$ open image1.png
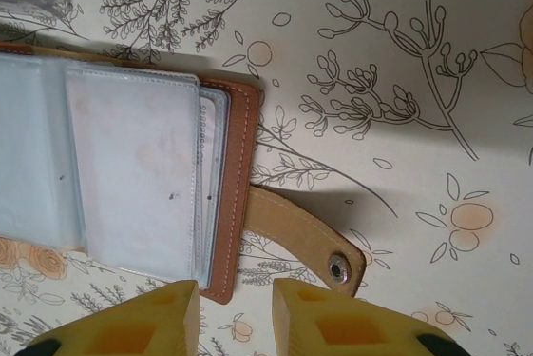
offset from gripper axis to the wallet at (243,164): Right: 0.4 cm, then up: 0.6 cm
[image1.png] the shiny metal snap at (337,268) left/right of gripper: Right
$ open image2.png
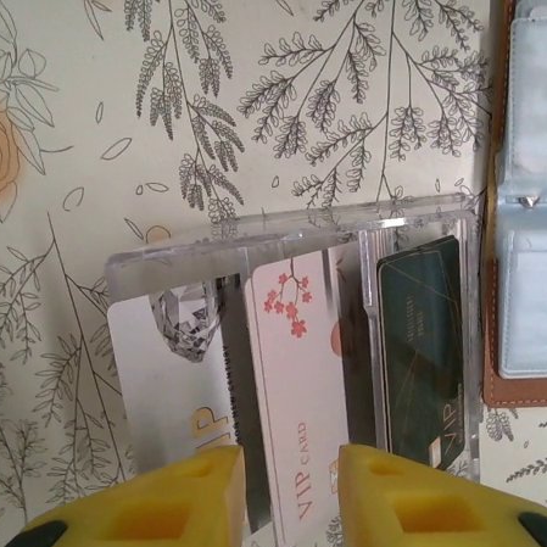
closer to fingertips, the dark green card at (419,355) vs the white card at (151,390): The white card
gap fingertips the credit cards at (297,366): 4.7 cm
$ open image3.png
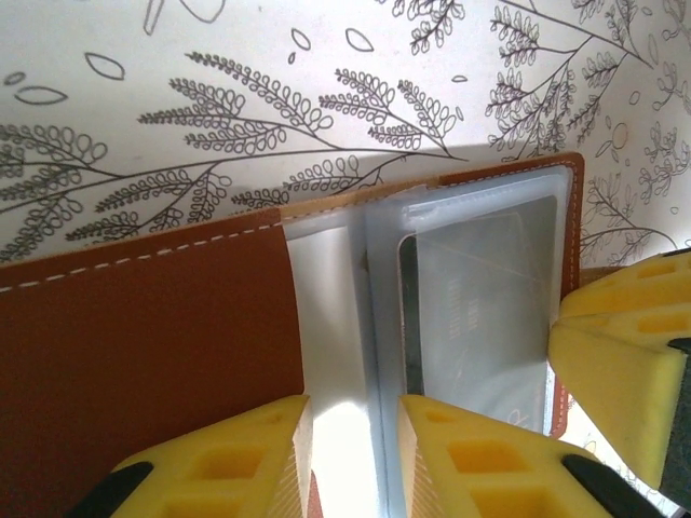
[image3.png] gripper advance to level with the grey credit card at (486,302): 2.2 cm
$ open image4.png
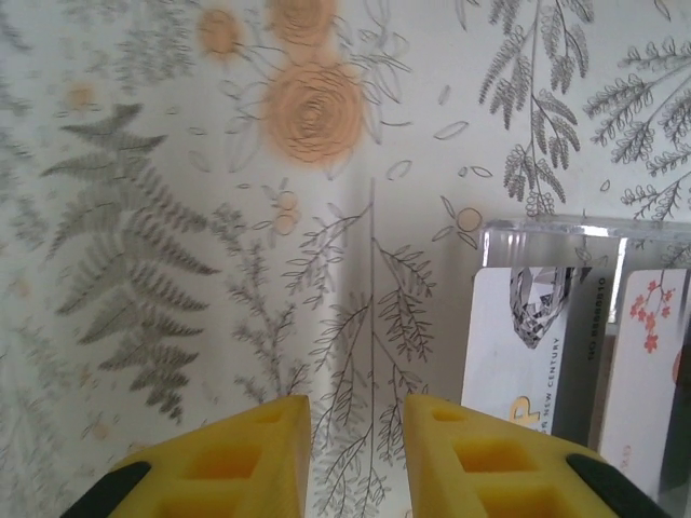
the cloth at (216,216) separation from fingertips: 12.9 cm
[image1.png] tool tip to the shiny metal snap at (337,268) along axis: 3.2 cm
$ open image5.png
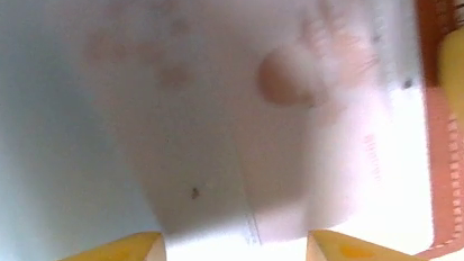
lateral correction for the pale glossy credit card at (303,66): Right
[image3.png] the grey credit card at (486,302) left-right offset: Right: 3.3 cm
